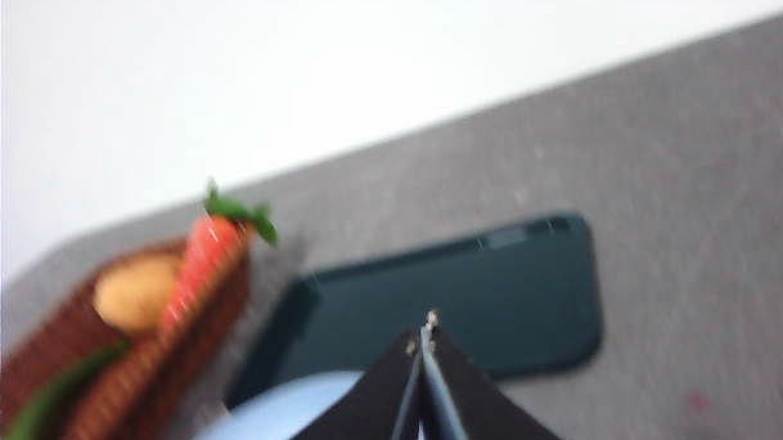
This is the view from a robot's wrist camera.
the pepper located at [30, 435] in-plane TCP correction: 28.1 cm to the left, 21.7 cm down
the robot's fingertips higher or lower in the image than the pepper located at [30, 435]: higher
